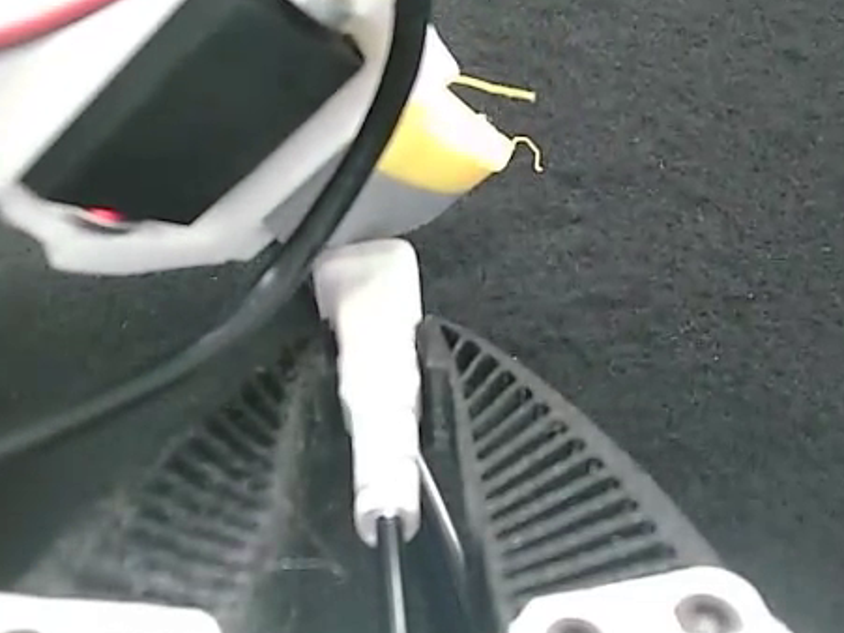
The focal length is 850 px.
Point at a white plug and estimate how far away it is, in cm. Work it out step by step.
Position in the image: (367, 283)
Edges: (360, 245), (410, 536)
Span in the image = √((410 − 360)² + (536 − 245)²) = 295 px
Actual span ≈ 4.3 cm
Distance from the camera = focal length × actual span ÷ span in the image = 850 × 4.3 ÷ 295 = 12.4 cm
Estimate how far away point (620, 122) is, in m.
0.239
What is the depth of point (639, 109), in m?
0.243
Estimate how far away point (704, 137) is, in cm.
24.5
